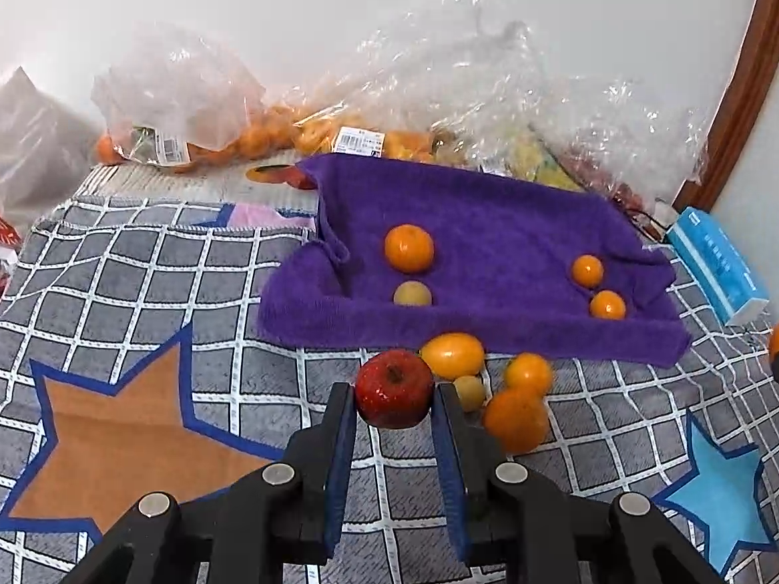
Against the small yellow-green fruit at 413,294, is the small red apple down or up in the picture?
down
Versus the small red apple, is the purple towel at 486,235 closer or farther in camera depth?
farther
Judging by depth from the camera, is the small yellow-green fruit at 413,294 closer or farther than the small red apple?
farther
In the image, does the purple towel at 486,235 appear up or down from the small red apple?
up
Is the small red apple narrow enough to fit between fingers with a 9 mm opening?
no
